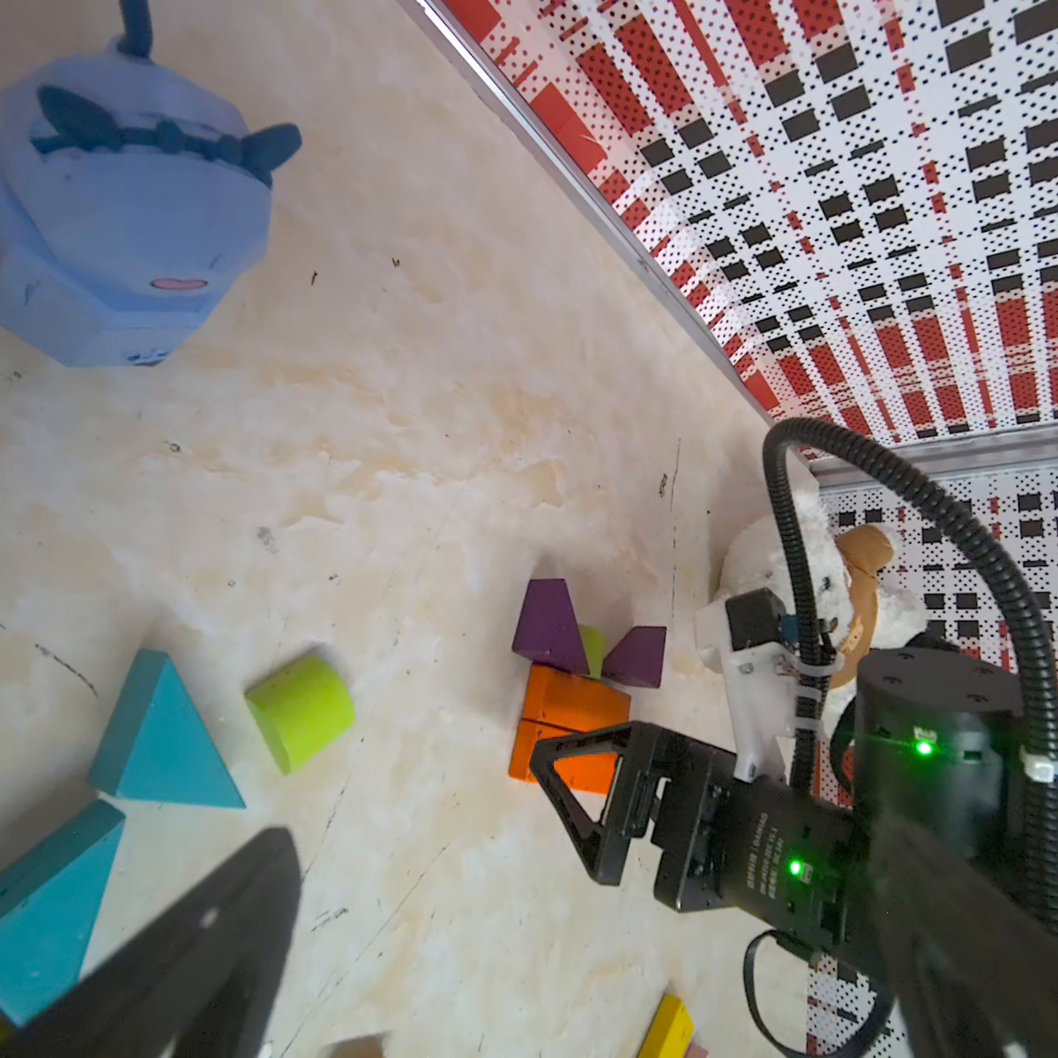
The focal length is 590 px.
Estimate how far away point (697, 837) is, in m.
0.270
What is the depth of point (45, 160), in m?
0.132
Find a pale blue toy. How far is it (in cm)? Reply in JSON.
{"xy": [115, 214], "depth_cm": 13.8}
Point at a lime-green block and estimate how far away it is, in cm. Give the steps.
Location: (297, 703)
Edge pixels: (278, 671), (324, 748)
Apparent span = √((324 − 278)² + (748 − 671)²) = 90 px
Actual span ≈ 3.5 cm
Distance from the camera = focal length × actual span / apparent span = 590 × 3.5 / 90 = 22.9 cm
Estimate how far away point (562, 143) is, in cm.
45.6
